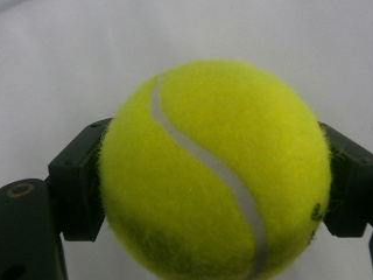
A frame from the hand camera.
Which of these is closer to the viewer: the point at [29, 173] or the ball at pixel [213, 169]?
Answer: ball at pixel [213, 169]
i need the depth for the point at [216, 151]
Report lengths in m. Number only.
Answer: 0.061
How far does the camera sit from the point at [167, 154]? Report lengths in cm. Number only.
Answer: 6.3
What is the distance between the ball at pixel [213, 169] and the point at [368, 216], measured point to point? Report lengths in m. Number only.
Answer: 0.052
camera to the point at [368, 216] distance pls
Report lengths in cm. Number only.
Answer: 7.5
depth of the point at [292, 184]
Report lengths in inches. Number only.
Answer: 2.4
